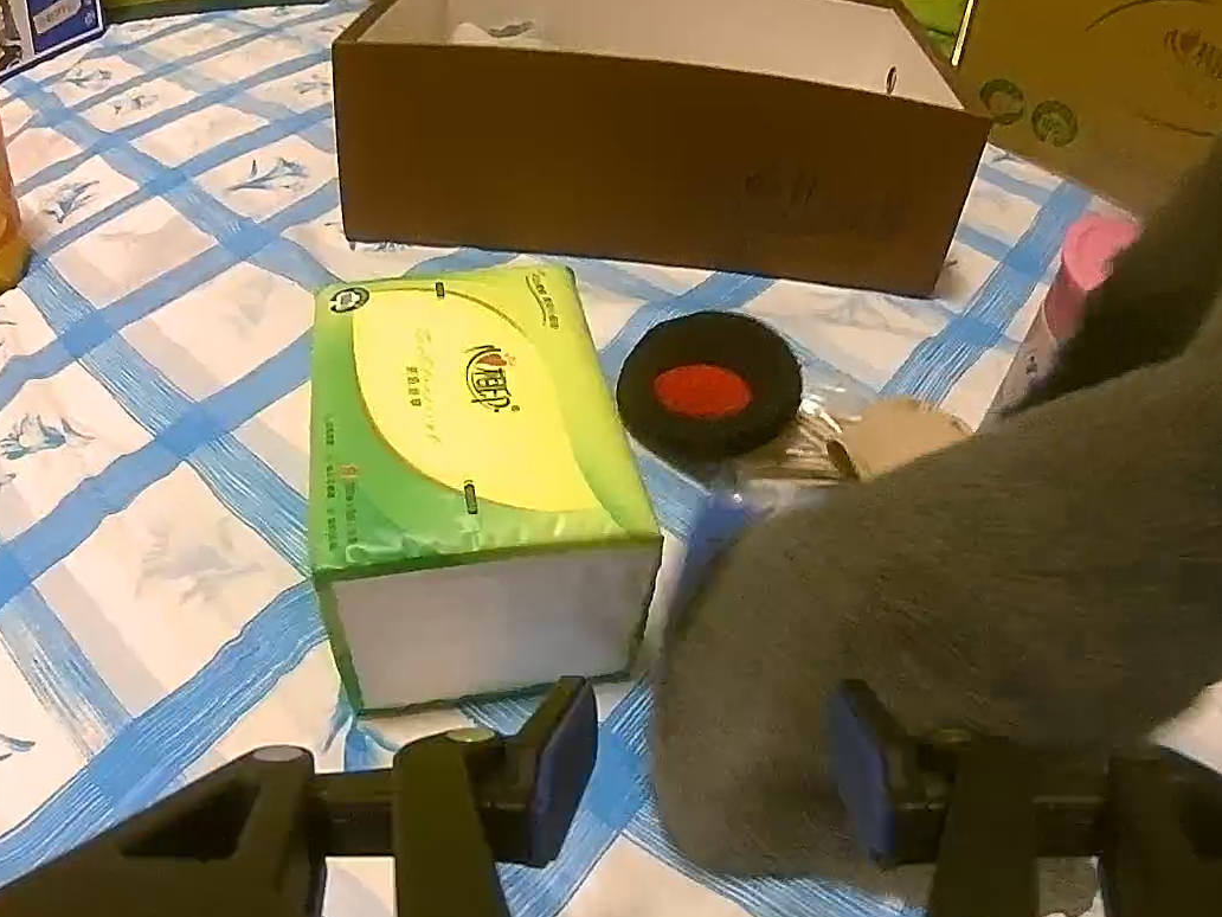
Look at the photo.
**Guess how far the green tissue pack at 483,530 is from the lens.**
23.0 cm

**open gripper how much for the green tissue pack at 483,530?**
9.5 cm

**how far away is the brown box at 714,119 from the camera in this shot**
41.2 cm

